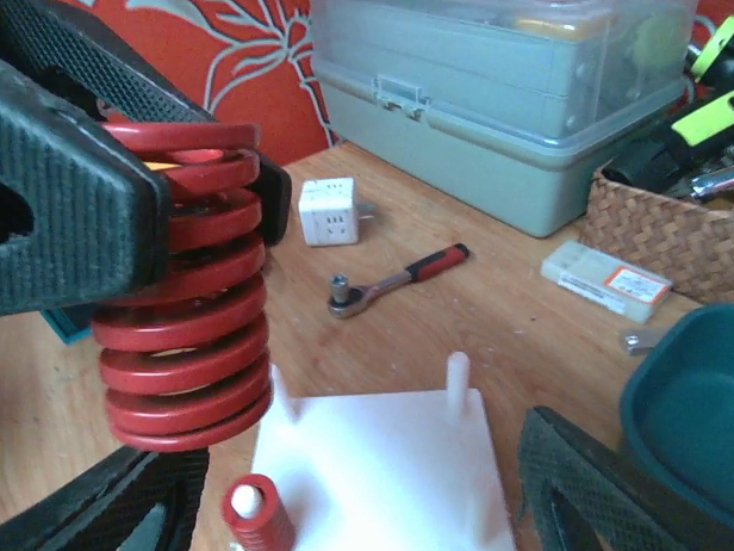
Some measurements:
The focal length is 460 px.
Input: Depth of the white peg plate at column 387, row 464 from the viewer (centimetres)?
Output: 30.2 cm.
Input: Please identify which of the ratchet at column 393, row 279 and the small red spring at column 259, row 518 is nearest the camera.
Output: The small red spring.
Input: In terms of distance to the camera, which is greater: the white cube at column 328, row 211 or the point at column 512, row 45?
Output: The white cube at column 328, row 211.
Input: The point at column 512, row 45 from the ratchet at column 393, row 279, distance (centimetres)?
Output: 23.3 cm.
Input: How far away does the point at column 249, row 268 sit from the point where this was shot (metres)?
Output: 0.073 m.
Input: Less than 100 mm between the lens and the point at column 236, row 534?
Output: Nope.
